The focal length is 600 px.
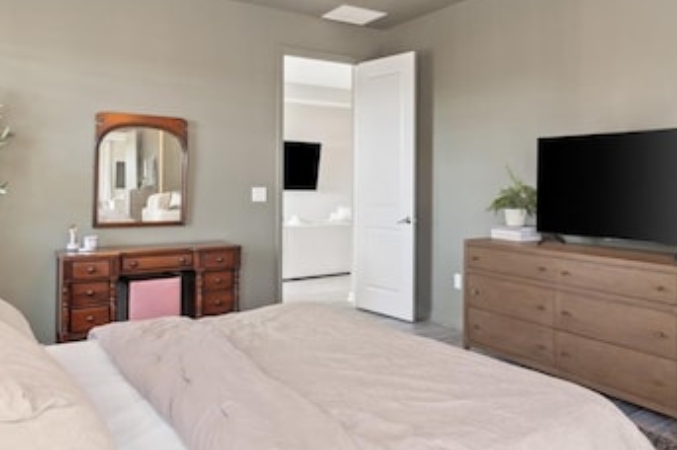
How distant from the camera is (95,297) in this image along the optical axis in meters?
4.30

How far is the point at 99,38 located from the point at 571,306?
3803 millimetres

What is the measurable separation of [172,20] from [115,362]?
3249mm

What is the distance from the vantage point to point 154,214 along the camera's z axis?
487 centimetres

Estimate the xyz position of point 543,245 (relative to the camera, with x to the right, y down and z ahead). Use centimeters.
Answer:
(134, 13, 373)

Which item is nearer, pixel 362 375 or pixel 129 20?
pixel 362 375

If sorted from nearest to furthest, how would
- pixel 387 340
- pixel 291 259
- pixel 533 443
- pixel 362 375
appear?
pixel 533 443 < pixel 362 375 < pixel 387 340 < pixel 291 259

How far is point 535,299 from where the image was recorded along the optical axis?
3634 mm

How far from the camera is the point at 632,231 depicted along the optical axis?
10.6 ft

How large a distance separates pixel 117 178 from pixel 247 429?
3596 millimetres

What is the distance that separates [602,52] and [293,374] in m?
2.99

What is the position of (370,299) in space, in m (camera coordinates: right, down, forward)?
(0.33, 0.69, 5.74)

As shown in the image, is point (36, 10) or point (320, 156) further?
point (320, 156)

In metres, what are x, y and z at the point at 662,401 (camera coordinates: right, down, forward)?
(1.64, 0.90, 2.87)

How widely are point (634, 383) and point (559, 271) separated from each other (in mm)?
749

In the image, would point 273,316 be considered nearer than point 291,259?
Yes

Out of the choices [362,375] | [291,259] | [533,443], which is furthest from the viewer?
[291,259]

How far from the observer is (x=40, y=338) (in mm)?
4585

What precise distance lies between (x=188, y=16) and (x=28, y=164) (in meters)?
1.60

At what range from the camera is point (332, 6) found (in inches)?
199

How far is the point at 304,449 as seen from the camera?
1.43 meters

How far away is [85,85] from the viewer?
460 centimetres

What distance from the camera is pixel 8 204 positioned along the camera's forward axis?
4433 millimetres
